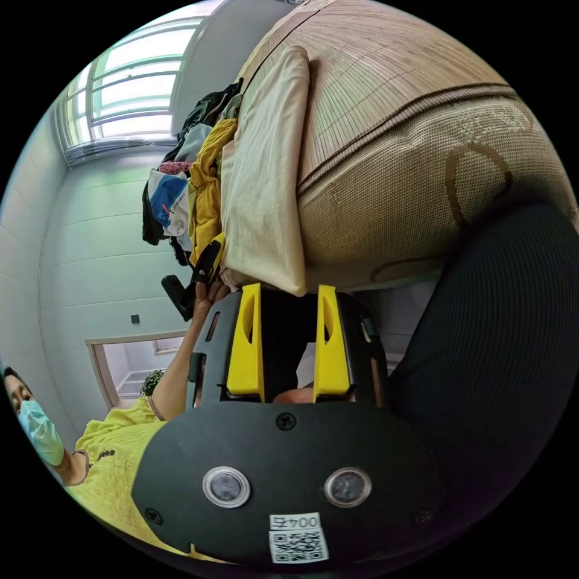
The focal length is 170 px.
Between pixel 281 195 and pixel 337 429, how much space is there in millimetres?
195

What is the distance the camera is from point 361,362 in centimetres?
6.9

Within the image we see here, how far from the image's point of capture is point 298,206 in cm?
16.5

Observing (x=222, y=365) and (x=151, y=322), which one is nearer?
(x=222, y=365)

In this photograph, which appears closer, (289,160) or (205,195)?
(289,160)

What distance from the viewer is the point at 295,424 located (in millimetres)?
44

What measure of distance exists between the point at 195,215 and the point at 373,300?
92.4 centimetres

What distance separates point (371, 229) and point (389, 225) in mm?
17

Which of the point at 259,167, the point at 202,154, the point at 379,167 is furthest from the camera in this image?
the point at 202,154

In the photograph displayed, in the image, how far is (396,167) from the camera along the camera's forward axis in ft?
0.270

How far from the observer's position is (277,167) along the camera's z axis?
0.549 feet

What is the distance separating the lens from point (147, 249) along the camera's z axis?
1.858m

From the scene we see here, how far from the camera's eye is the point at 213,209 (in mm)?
570

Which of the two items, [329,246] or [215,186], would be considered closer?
[329,246]

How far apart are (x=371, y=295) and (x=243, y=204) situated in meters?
0.756

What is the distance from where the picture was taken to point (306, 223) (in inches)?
6.67

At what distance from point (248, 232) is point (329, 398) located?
25.7 cm

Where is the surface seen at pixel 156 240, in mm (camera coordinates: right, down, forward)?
(-922, -383, 944)

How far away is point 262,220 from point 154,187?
915 mm

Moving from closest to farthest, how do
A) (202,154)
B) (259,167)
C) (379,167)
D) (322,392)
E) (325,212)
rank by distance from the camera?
(322,392)
(379,167)
(325,212)
(259,167)
(202,154)

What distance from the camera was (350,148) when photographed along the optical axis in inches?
3.87

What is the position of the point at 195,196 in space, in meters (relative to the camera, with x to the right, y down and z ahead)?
(-0.387, -0.415, 0.582)

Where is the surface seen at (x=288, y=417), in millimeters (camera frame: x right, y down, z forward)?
(0, 40, 47)
